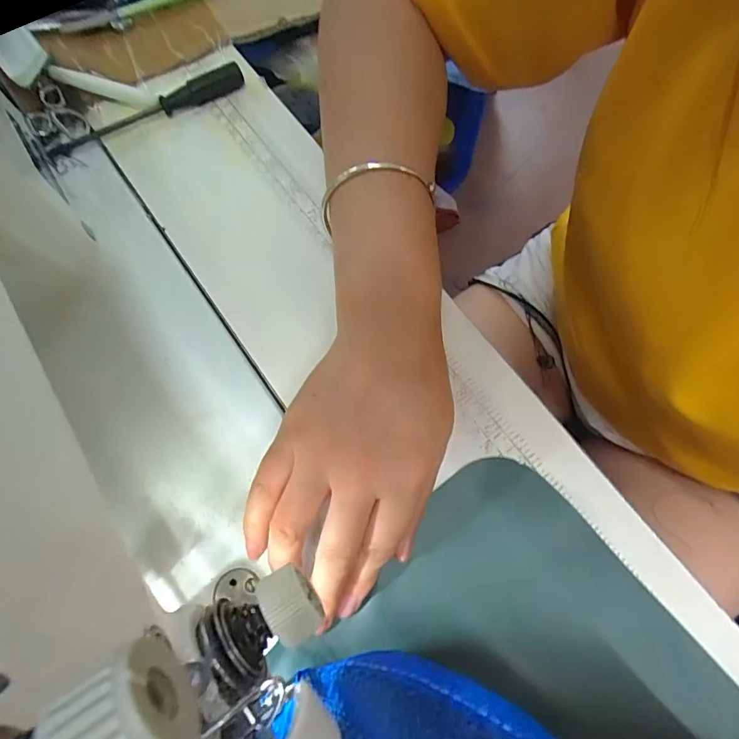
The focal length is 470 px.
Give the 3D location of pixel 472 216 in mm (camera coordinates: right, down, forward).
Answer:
(289, -430, 1325)

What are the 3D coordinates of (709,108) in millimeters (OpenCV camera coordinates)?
(139, -107, 193)

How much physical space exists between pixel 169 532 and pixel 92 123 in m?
0.291

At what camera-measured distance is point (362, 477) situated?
208 mm

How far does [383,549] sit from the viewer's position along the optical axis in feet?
0.723

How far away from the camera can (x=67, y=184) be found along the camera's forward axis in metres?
0.322

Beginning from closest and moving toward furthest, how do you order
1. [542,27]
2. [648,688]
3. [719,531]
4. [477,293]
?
[648,688], [542,27], [719,531], [477,293]

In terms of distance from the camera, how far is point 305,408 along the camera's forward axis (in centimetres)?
22.2

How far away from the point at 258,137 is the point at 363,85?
0.346 feet

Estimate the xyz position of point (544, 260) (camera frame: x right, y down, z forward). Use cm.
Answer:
(18.0, -11.2, 48.4)

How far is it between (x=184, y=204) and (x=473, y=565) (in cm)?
28.9

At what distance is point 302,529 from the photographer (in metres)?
0.209

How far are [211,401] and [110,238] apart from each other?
13.5 cm

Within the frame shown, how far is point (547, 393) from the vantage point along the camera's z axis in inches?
18.57

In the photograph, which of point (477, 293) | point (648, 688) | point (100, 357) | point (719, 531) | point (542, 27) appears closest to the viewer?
point (648, 688)

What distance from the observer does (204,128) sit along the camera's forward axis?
1.100ft

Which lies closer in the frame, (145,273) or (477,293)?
(145,273)

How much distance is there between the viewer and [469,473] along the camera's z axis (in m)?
0.260

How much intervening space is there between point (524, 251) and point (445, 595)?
0.388m

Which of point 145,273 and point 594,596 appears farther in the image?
point 145,273

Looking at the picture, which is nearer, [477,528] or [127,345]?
[477,528]

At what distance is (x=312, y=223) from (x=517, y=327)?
243 mm

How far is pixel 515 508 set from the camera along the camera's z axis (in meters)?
0.256
